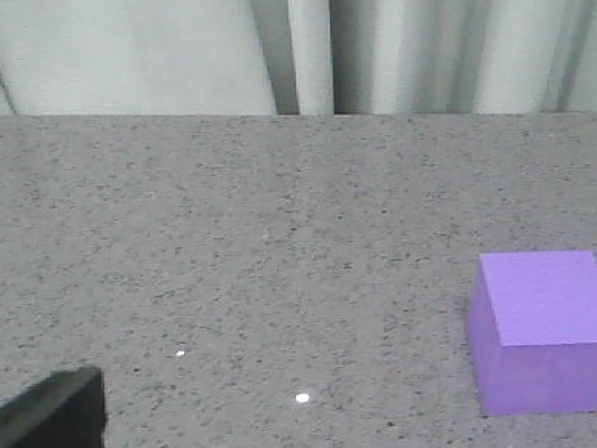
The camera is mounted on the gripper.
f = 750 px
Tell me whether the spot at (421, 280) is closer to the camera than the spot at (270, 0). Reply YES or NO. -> YES
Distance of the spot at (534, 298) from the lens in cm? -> 36.4 cm
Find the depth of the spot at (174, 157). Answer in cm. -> 55.0 cm
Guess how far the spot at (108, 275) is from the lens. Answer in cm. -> 46.8 cm
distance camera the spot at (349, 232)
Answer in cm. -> 48.9 cm
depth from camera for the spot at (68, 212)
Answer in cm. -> 51.1 cm
